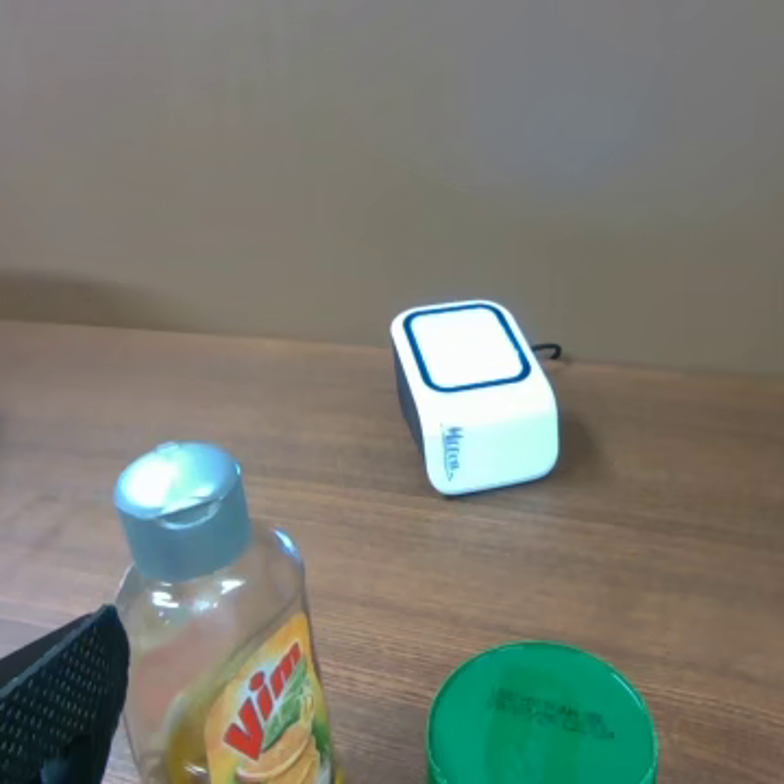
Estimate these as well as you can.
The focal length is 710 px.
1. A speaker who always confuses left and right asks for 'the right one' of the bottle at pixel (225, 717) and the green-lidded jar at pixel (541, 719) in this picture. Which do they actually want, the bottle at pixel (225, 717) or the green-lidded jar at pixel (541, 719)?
The bottle
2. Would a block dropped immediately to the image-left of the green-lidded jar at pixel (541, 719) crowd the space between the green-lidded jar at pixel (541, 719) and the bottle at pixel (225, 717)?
Yes
